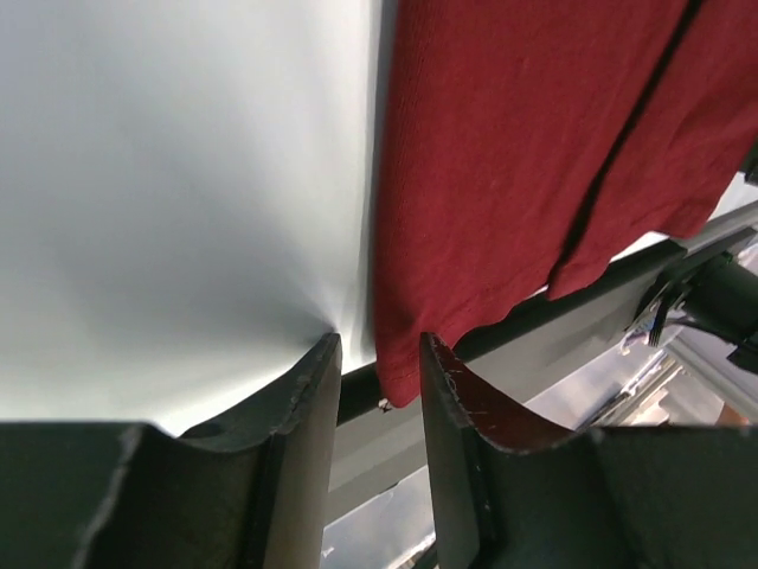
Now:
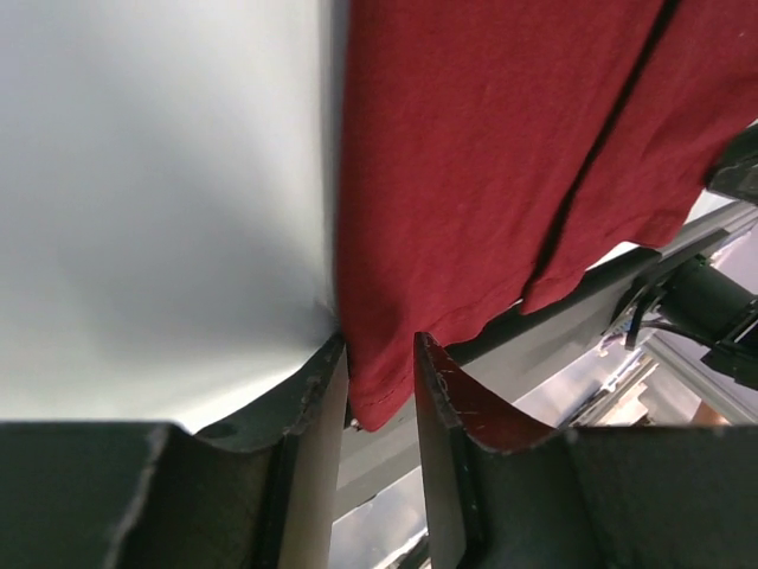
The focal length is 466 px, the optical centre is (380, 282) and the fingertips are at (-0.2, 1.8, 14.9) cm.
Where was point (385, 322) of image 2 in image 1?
[417, 297]
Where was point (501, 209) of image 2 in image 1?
[532, 187]
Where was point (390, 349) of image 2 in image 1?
[417, 327]
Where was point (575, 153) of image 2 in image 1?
[605, 134]
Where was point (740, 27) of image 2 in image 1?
out of view
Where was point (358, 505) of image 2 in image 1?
[379, 493]
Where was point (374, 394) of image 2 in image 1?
[403, 367]
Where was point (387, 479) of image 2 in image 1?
[410, 466]
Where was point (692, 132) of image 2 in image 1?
[723, 117]
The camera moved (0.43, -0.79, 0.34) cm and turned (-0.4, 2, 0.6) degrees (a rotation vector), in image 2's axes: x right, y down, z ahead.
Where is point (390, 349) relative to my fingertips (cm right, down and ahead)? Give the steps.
Same point in image 1: (417, 327)
Lens distortion: small
With the camera's turn undone = (417, 327) rotated by (0.4, -2, -0.6) degrees = (401, 323)
Parallax in y = 323 − 349 = -26 px
Pixels from centre = 323 − 282 = 41 px
Depth = (focal length × move down − pixels from centre × move ahead) / parallax = (466 × (-0.79) − 41 × 0.34) / (-26) = (-368.14 − 13.94) / (-26) = -382.08 / (-26) = 14.7 cm
Right of the camera = (x − centre x) × depth / focal length = (390 − 380) × 14.7 / 466 = 0.3 cm
Down from the camera = (y − centre y) × depth / focal length = (349 − 282) × 14.7 / 466 = 2.1 cm
From the fingertips = (right, down, depth) − fingertips = (0.3, 2.1, 14.7) − (-0.2, 1.8, 14.9) = (0.5, 0.3, -0.2) cm
Between the fingers? yes
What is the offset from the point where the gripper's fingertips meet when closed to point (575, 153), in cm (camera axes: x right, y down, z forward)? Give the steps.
Same point in image 1: (605, 134)
Lens distortion: small
With the camera's turn undone = (605, 134) rotated by (0.4, -2, -0.6) degrees = (584, 131)
Parallax in y = 131 − 153 = -22 px
Pixels from centre = 131 − 282 = -151 px
Depth = (focal length × move down − pixels from centre × move ahead) / parallax = (466 × (-0.79) − (-151) × 0.34) / (-22) = (-368.14 − (-51.34)) / (-22) = -316.8 / (-22) = 14.4 cm
Right of the camera = (x − centre x) × depth / focal length = (575 − 380) × 14.4 / 466 = 6.0 cm
Down from the camera = (y − centre y) × depth / focal length = (153 − 282) × 14.4 / 466 = -4.0 cm
From the fingertips = (right, down, depth) − fingertips = (6.0, -4.0, 14.4) − (-0.2, 1.8, 14.9) = (6.2, -5.8, -0.5) cm
Between the fingers? no
